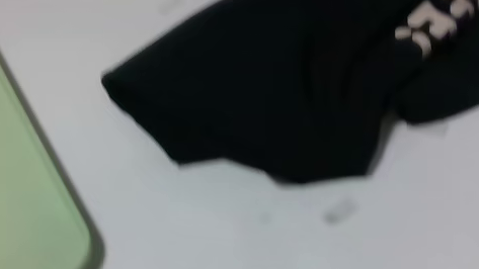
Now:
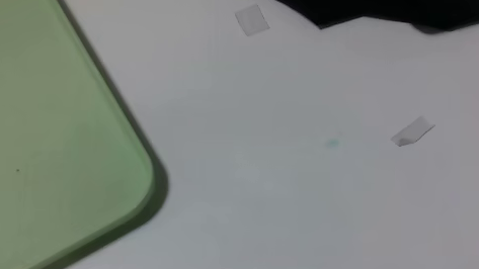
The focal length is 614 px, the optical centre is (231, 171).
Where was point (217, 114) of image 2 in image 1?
[156, 187]
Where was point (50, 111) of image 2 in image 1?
out of view
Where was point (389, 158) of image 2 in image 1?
[318, 235]
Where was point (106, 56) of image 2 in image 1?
[50, 126]
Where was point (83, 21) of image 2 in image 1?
[29, 91]
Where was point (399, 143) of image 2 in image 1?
[327, 221]
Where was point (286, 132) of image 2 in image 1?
[222, 207]
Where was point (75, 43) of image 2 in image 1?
[19, 113]
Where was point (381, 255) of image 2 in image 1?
out of view
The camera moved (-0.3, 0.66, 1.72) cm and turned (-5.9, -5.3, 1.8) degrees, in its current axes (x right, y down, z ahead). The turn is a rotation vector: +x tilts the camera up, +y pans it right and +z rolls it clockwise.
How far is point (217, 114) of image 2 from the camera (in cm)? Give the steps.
In image 1: (156, 187)
Lens distortion: small
With the camera's turn undone = (156, 187) rotated by (5.9, 5.3, -1.8) degrees = (213, 125)
Shift in y = 125 − 114 = 11 px
Pixels from centre = 125 − 171 = -46 px
Depth = (focal length × move down − pixels from centre × move ahead) / shift = (614 × 0.66 − (-46) × 1.72) / 11 = (405.24 − (-79.12)) / 11 = 484.36 / 11 = 44.0 cm
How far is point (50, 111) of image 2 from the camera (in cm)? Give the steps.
In image 1: out of view, so can't triangulate
Depth by eye ≈ 45.2 cm
